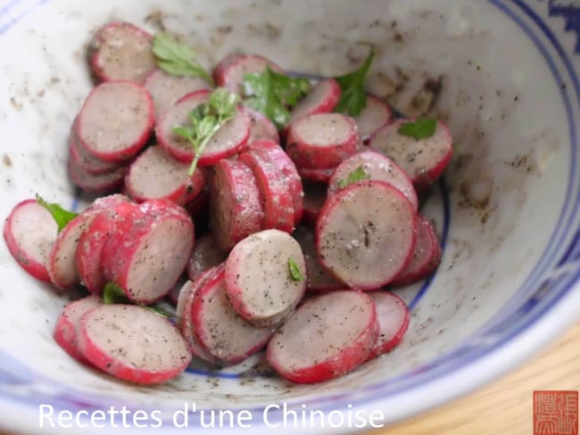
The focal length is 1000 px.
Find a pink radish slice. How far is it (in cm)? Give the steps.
Position in the image: (133, 343)
Opposite edges: (80, 325), (188, 363)
Span in the image = sqrt((188 - 80)**2 + (363 - 325)**2) = 114 px
Physical span ~ 2.8 cm
Depth = focal length * physical span / span in the image = 1000 * 2.8 / 114 = 24.6 cm
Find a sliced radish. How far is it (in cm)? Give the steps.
Position in the image: (325, 337)
Opposite edges: (274, 368), (374, 307)
Span in the image = sqrt((374 - 274)**2 + (368 - 307)**2) = 117 px
Physical span ~ 2.9 cm
Depth = focal length * physical span / span in the image = 1000 * 2.9 / 117 = 24.8 cm
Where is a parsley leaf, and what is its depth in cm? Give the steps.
Position in the image: (207, 121)
Opposite edges: (188, 173), (228, 91)
Span in the image = sqrt((228 - 188)**2 + (173 - 91)**2) = 91 px
Physical span ~ 2.6 cm
Depth = focal length * physical span / span in the image = 1000 * 2.6 / 91 = 28.6 cm
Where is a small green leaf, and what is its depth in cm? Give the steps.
Position in the image: (57, 212)
Opposite edges: (37, 197), (70, 221)
Span in the image = sqrt((70 - 37)**2 + (221 - 197)**2) = 41 px
Physical span ~ 1.1 cm
Depth = focal length * physical span / span in the image = 1000 * 1.1 / 41 = 26.8 cm
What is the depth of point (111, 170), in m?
0.29
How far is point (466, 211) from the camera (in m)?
0.28
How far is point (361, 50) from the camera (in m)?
0.32
